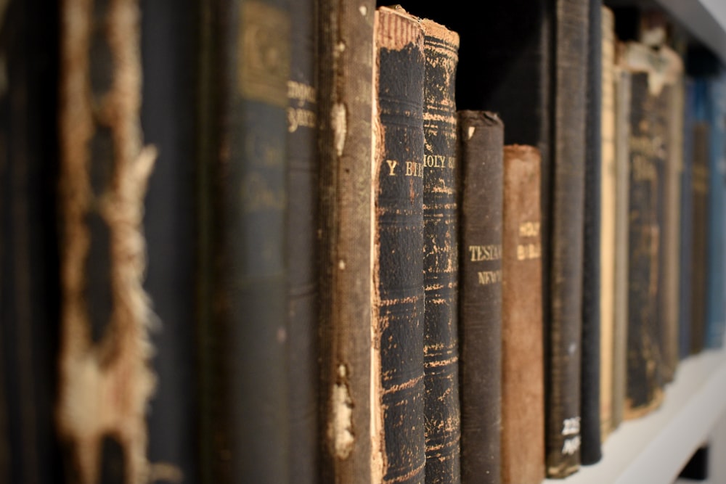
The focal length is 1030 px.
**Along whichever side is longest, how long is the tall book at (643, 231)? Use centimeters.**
approximately 19.1 centimeters

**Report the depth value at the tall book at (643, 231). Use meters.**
approximately 0.528 meters

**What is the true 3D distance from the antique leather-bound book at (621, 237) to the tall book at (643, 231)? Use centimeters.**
approximately 2.3 centimeters

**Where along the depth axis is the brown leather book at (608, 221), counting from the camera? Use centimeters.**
approximately 50.1 centimeters

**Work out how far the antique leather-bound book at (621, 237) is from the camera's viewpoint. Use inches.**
approximately 20.1 inches

